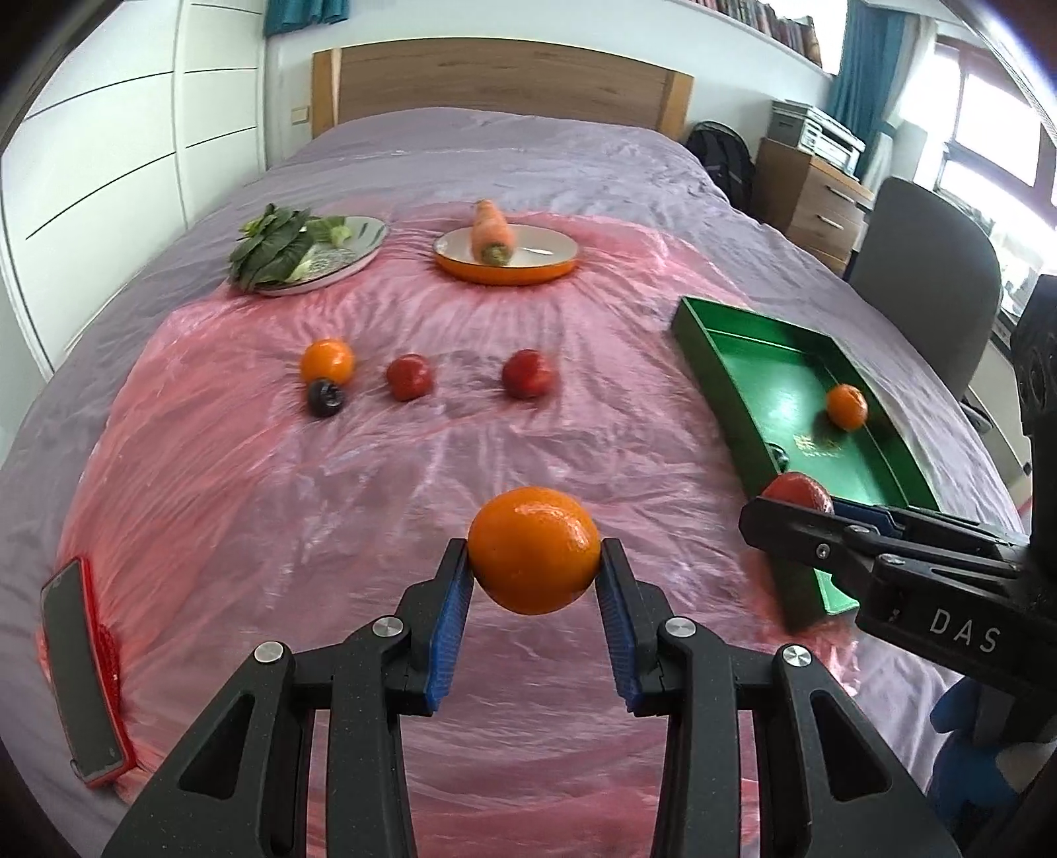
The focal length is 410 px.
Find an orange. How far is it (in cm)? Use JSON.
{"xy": [534, 543], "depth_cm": 10.0}
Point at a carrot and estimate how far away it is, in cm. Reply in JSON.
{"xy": [489, 236], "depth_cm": 38.1}
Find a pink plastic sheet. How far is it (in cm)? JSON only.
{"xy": [229, 519], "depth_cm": 18.3}
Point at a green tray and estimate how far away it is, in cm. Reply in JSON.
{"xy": [765, 373], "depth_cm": 33.4}
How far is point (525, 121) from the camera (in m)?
1.016
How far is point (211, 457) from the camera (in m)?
0.204
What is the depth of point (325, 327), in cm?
30.5
